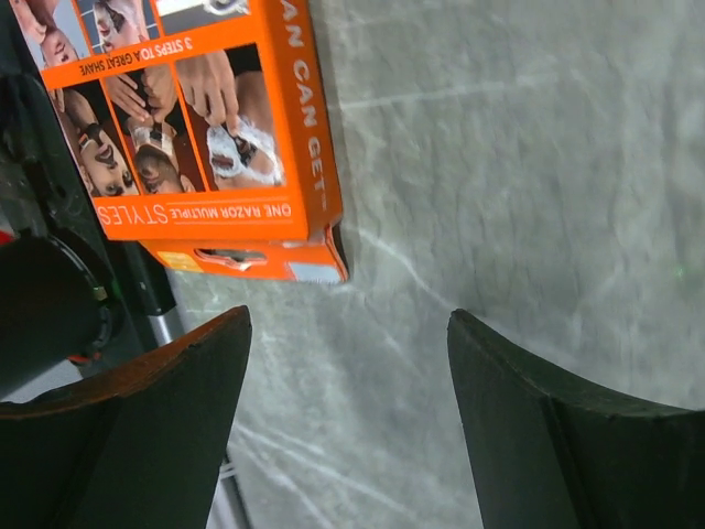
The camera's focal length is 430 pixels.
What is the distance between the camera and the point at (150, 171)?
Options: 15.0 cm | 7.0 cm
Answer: 15.0 cm
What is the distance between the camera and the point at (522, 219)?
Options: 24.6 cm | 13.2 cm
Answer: 13.2 cm
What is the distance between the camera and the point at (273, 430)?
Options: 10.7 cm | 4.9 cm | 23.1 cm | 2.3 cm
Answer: 23.1 cm
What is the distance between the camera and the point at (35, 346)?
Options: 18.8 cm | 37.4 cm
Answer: 18.8 cm
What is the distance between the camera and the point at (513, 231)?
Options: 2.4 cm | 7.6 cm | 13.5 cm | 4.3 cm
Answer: 13.5 cm
